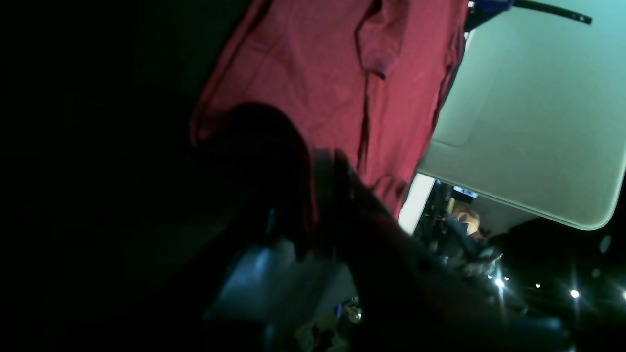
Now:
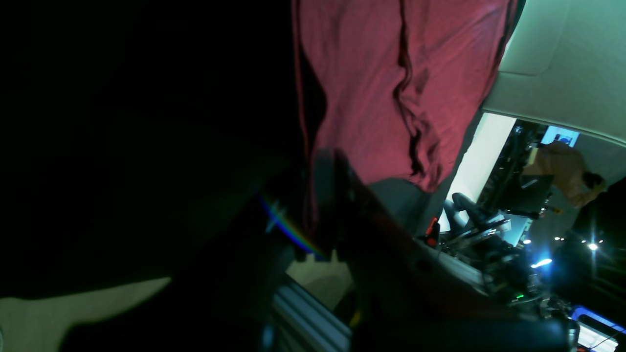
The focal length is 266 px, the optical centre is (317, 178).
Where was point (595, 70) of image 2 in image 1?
[504, 148]
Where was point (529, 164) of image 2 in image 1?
[448, 212]
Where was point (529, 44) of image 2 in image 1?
[454, 119]
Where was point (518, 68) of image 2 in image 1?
[445, 138]
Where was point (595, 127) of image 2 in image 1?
[506, 196]
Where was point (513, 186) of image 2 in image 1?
[437, 231]
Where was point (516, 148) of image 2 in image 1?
[438, 198]
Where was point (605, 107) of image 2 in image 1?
[513, 179]
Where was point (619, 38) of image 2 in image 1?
[521, 124]
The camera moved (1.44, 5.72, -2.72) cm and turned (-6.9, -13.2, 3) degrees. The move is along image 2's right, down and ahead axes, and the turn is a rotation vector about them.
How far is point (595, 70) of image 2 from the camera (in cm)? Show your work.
Same point in image 1: (504, 148)
Lens distortion: too large to triangulate
Depth by eye ≈ 59.8 cm
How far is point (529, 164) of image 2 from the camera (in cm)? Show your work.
Same point in image 1: (448, 212)
Lens distortion: small
Corrected for the turn = (448, 212) rotated by (6.9, 13.2, -3) degrees = (535, 173)
Disparity in y = 173 - 164 = 9 px, too small to triangulate
Depth by eye ≈ 171.7 cm
